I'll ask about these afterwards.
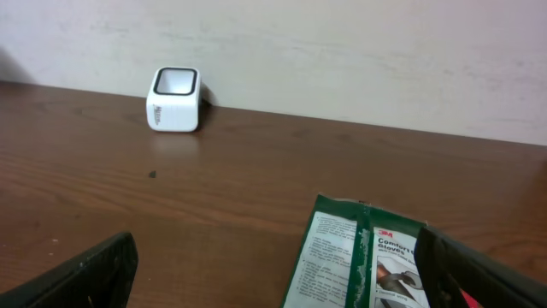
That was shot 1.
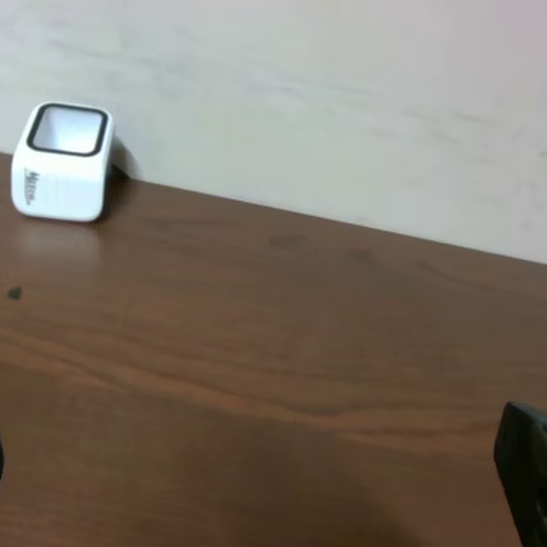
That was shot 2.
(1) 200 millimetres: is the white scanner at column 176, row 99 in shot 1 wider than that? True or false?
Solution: false
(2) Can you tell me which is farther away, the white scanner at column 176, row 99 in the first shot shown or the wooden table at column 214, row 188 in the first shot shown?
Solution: white scanner
